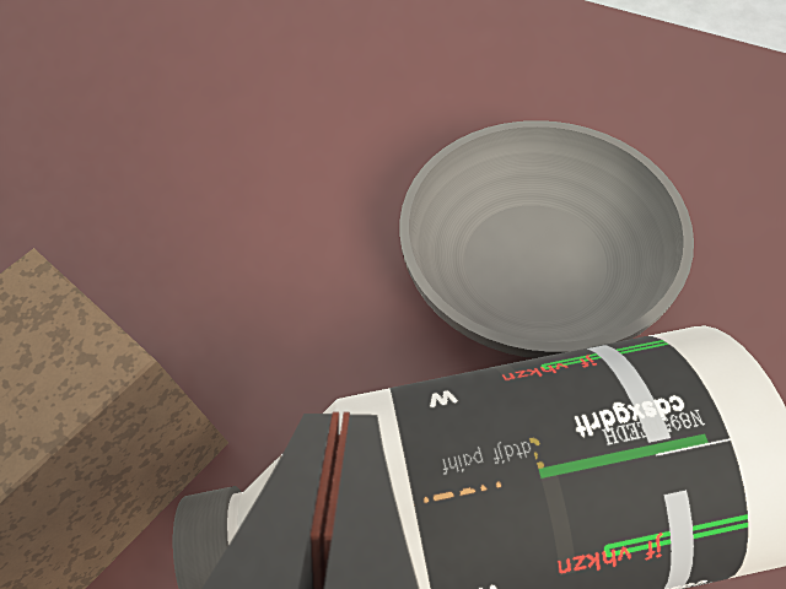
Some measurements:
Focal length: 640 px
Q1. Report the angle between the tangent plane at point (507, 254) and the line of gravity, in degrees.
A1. 90

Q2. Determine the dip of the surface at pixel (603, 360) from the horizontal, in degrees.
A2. 39

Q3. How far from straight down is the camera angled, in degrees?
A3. 32

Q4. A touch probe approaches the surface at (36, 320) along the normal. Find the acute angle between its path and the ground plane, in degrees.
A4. 90

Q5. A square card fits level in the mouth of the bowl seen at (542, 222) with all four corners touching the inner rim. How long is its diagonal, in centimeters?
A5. 9.5

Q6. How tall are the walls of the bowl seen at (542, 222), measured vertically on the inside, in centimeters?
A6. 2.3

